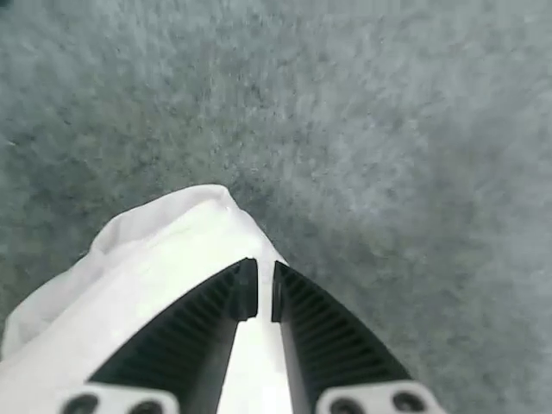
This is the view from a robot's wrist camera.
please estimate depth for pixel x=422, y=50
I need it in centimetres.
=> 18.6 cm
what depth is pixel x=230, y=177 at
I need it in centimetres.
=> 17.5 cm
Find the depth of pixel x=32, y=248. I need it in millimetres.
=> 165 mm
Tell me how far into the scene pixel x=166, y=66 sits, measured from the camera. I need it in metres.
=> 0.168 m
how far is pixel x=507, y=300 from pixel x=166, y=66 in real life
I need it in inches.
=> 7.9 in
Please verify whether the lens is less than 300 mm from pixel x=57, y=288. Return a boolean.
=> true
